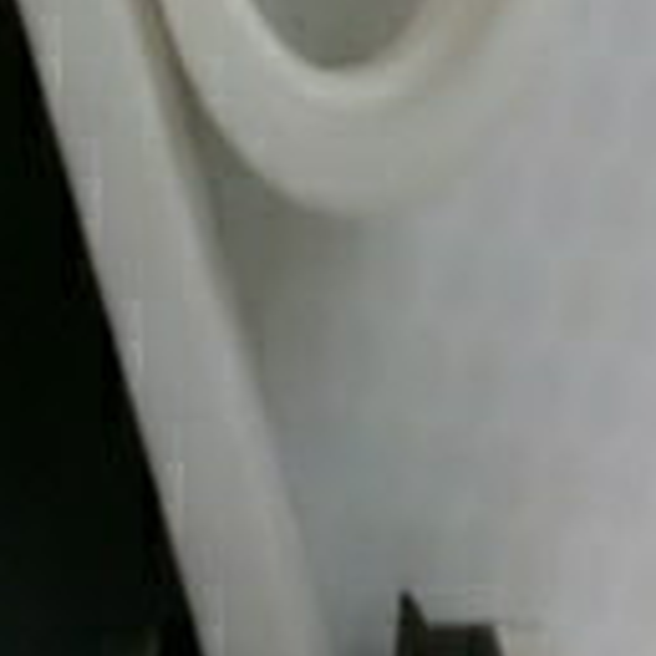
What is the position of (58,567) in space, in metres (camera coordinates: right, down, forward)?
(-0.040, 0.020, 0.117)

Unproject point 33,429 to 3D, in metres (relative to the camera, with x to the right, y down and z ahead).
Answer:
(-0.043, 0.008, 0.115)

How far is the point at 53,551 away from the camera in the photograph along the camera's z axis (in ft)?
0.383

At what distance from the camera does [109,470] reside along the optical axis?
0.117m

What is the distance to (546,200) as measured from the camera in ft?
0.380

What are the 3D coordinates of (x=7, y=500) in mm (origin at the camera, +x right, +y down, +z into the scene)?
(-47, 14, 115)

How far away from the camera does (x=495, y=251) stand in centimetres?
11.6

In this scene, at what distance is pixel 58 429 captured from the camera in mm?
115

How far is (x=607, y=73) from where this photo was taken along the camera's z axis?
0.115 metres

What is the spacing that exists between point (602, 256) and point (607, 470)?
0.018 meters

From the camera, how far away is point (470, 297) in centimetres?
11.6

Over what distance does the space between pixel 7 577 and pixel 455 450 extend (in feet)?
0.214

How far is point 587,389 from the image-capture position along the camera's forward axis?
0.393ft

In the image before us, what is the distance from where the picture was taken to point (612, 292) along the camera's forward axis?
0.389ft
